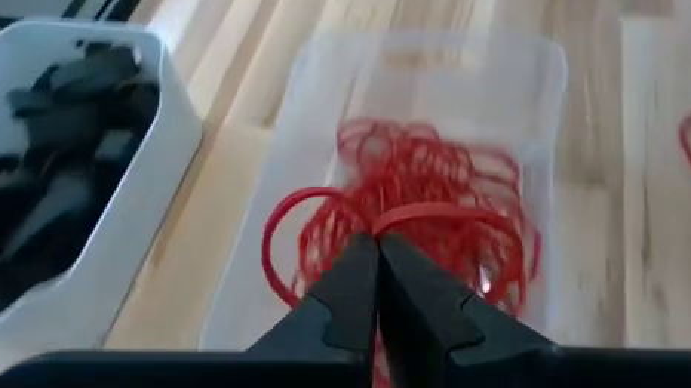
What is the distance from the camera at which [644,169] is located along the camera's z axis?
0.920 feet

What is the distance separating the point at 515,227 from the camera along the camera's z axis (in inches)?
10.68

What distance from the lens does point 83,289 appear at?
0.26 metres

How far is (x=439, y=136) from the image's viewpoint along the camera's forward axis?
31.4 cm

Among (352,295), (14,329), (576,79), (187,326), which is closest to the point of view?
(352,295)

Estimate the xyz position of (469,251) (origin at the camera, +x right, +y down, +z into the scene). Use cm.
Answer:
(6.3, 2.9, 24.8)

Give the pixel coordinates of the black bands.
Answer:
(21, 184)

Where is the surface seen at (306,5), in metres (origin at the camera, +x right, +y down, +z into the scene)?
(-0.034, -0.160, 0.399)

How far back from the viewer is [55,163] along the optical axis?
0.29 m

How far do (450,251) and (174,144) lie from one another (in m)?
0.19

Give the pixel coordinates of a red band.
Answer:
[429, 216]

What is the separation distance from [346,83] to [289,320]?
0.986 ft

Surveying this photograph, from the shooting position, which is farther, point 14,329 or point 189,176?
point 189,176

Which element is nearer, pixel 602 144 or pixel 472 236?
pixel 472 236

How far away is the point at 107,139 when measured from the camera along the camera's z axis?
0.935ft

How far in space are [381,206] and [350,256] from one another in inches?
6.99

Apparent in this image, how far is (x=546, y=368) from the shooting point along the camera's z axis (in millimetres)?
38

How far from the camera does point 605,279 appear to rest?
10.06 inches

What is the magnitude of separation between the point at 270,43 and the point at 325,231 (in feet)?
0.61
